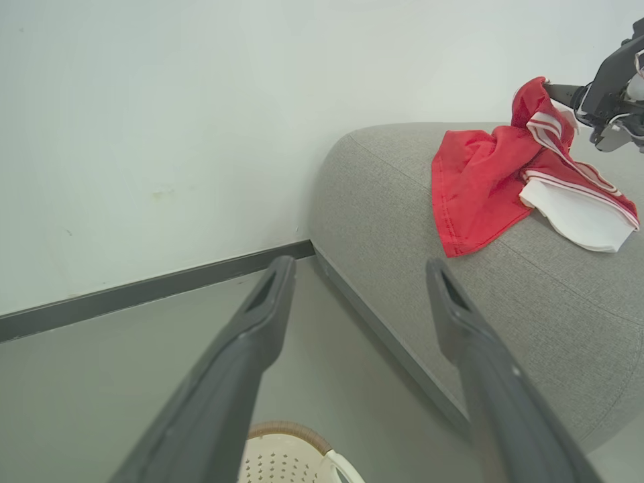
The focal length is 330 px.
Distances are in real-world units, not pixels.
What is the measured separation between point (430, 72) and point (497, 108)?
29.1cm

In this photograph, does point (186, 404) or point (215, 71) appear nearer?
point (186, 404)

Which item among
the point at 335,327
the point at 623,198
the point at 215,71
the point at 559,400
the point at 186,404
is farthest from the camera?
the point at 335,327

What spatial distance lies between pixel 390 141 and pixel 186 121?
298mm

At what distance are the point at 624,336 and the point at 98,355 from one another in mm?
674

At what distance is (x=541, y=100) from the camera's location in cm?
37.1

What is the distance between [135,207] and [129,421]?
30.3 cm

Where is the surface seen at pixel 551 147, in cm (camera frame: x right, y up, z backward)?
(29.3, 12.1, -38.8)

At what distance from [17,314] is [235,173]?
0.388 meters

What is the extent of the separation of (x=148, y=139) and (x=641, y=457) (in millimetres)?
879

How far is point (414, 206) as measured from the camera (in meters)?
0.416

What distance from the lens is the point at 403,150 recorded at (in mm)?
480

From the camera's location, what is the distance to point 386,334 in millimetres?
503

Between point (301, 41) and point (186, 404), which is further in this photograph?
point (301, 41)

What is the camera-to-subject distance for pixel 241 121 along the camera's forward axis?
1.731 feet

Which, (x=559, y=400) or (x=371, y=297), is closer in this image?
(x=559, y=400)

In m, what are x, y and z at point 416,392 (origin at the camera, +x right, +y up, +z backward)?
(0.157, -0.251, -0.519)

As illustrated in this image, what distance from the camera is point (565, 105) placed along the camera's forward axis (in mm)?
382

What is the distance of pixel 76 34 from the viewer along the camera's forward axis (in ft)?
1.250

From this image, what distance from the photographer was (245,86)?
502 millimetres

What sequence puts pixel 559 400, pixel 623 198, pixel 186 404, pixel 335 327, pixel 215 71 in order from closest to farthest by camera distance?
pixel 186 404
pixel 559 400
pixel 623 198
pixel 215 71
pixel 335 327

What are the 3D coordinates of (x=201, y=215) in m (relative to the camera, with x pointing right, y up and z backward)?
(-0.204, 0.045, -0.586)

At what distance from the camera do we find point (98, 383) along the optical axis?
0.483 meters
